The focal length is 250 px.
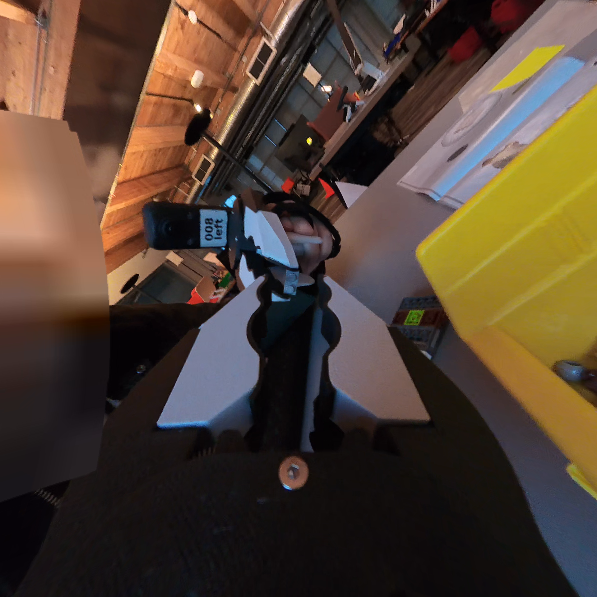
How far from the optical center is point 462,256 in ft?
0.365

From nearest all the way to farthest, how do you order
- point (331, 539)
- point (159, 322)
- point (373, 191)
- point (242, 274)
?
point (331, 539)
point (242, 274)
point (159, 322)
point (373, 191)

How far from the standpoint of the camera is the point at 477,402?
15.3cm

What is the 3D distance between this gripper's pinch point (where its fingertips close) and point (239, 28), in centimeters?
723.1

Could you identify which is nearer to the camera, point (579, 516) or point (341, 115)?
point (579, 516)

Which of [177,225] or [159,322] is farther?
[159,322]

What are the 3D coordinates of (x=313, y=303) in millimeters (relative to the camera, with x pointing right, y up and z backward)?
(28, -9, -460)

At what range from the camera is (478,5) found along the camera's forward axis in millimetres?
2507

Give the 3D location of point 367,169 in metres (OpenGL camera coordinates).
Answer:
(0.470, 0.871, -1.693)

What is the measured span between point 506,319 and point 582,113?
81mm

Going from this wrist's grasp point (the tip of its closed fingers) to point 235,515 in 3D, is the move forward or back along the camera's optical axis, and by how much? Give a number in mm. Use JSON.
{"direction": "back", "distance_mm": 109}

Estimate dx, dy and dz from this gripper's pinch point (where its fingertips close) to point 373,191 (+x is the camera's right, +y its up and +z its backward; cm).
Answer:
(17.8, 23.8, -43.4)

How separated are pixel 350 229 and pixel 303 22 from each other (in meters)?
6.862

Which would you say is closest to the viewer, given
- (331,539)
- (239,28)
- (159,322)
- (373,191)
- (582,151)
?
(331,539)

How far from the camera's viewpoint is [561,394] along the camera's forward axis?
0.087m

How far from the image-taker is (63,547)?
44 millimetres

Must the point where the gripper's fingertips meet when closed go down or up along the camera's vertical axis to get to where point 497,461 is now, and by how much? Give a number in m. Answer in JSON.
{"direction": "down", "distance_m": 0.049}

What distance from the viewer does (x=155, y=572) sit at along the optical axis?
39 millimetres

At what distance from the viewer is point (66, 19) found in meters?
2.049

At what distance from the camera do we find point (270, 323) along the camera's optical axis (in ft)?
1.444

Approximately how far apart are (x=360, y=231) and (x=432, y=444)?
480 millimetres

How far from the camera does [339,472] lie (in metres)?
0.050

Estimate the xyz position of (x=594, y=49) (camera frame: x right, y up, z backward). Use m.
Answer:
(0.306, 0.257, -0.259)

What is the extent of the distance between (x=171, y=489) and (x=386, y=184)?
0.612 metres

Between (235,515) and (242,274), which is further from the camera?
(242,274)

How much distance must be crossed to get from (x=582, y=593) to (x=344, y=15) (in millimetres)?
7454

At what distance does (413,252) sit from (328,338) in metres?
0.241
